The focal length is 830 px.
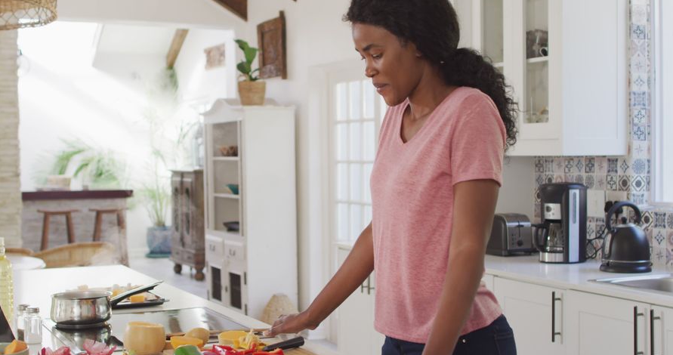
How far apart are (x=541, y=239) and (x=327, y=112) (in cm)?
275

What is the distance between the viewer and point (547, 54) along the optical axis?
364 centimetres

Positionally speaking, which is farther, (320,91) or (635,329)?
(320,91)

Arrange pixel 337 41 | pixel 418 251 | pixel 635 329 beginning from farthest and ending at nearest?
1. pixel 337 41
2. pixel 635 329
3. pixel 418 251

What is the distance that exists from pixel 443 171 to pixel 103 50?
10928 millimetres

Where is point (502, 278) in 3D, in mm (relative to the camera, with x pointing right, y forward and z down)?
(678, 3411, 412)

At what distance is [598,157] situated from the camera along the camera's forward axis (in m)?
3.87

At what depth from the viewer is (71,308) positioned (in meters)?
2.06

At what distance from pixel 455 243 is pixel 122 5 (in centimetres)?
597

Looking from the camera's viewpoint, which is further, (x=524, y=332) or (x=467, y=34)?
(x=467, y=34)

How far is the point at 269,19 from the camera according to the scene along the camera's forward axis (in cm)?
685

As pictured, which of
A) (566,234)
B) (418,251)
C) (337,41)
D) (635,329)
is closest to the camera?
(418,251)

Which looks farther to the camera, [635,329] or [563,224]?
[563,224]

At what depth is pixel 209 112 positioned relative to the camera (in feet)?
22.2

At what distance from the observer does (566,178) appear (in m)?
4.08

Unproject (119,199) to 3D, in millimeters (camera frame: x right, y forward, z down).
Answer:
(-2471, 9456, 254)

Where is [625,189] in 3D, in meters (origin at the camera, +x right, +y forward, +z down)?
(1.28, 3.73, 0.05)

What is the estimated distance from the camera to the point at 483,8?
3.94 meters

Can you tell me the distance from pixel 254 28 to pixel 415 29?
18.6ft

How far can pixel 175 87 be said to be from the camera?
39.2 feet

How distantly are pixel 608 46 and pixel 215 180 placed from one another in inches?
160

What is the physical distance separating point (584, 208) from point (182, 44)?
29.7 ft

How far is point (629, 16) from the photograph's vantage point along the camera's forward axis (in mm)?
3704
